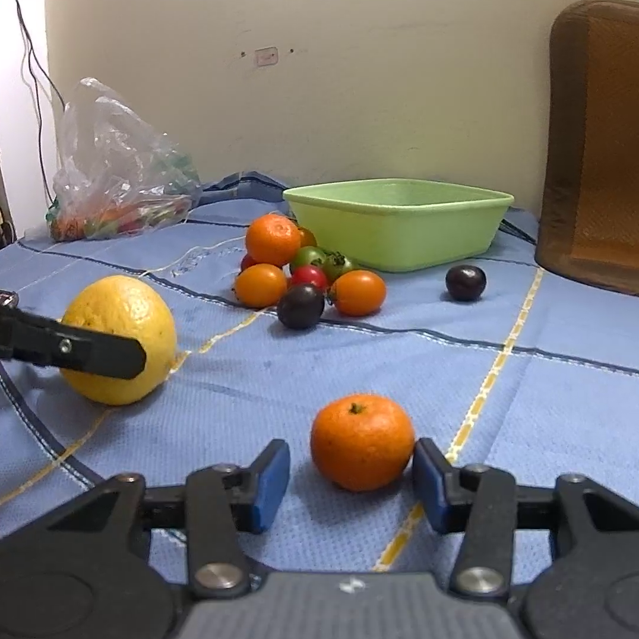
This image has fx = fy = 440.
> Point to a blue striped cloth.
column 626, row 439
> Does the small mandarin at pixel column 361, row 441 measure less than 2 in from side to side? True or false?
True.
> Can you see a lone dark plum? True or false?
True.
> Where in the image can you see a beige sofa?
Not in frame.
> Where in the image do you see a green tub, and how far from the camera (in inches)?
column 401, row 242, 12 in
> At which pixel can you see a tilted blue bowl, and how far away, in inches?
Can't see any tilted blue bowl.
